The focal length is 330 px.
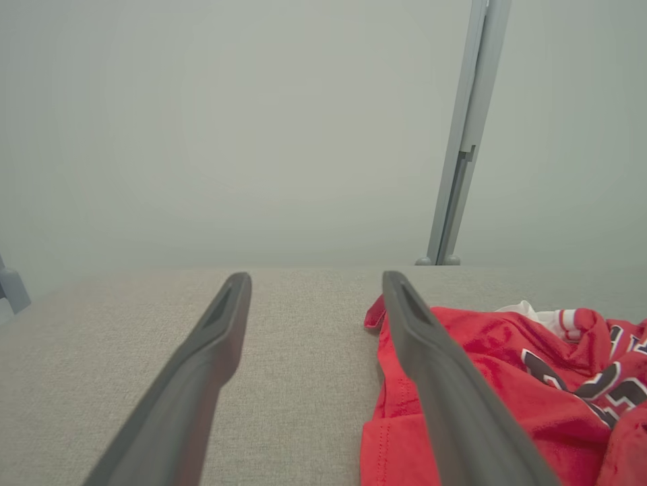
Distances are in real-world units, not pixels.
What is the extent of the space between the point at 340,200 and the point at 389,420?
0.553 m

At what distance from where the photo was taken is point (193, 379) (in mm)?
67

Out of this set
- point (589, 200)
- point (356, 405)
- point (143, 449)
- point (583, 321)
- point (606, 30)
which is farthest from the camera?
point (589, 200)

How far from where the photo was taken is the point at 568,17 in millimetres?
623

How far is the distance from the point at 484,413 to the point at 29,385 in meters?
0.361

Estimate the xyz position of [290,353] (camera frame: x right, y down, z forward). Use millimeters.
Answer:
(-30, 103, 302)

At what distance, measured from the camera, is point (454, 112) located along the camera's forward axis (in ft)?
2.230

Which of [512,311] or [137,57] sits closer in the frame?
[512,311]

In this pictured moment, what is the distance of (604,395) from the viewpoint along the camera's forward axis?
22.9 cm

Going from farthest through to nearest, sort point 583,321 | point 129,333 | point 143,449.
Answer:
point 129,333 → point 583,321 → point 143,449

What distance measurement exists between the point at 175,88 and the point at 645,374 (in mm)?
741

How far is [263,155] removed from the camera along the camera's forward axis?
2.215 ft

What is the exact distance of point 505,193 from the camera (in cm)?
76.2

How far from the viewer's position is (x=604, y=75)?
2.188 feet

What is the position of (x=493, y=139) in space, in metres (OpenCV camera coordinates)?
(0.363, -0.220, 0.711)

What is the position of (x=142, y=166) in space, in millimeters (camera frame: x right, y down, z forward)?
(-360, -152, 658)

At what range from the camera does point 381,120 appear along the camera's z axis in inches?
26.38

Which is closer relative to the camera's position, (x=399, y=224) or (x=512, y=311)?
(x=512, y=311)

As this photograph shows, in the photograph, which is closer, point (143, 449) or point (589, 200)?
point (143, 449)

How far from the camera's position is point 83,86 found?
0.591 m

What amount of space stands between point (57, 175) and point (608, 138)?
1.167 metres

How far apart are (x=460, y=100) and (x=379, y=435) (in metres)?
0.664

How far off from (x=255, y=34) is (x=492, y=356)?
620mm
